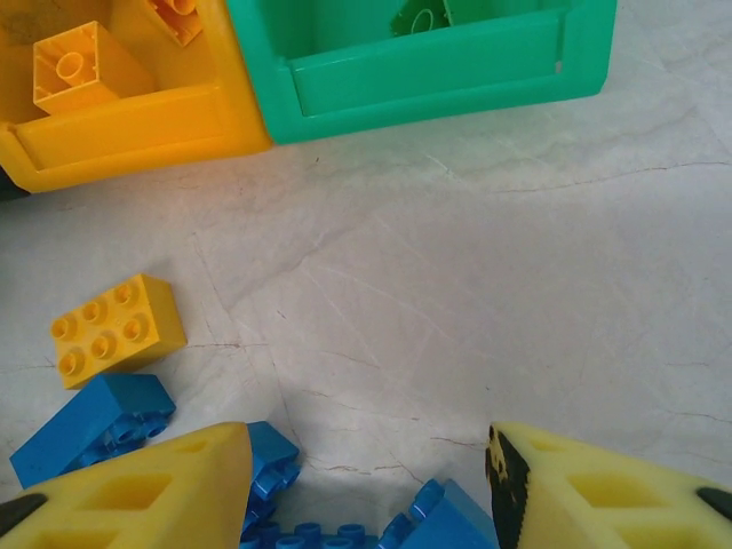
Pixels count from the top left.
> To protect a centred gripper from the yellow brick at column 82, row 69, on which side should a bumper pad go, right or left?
left
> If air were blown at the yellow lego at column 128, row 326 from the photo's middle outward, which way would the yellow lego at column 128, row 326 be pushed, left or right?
left
